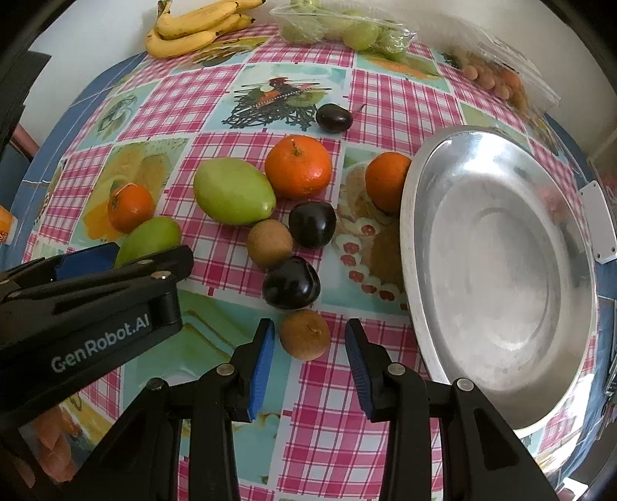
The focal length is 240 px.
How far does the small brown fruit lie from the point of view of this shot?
10.8 cm
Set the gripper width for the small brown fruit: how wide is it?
2.4 cm
